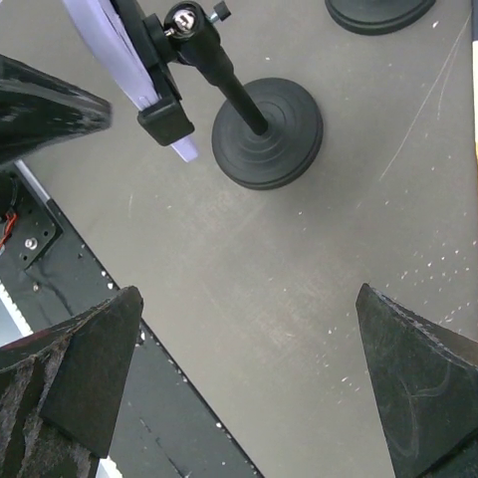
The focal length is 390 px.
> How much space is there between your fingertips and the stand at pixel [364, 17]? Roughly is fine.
33 centimetres.
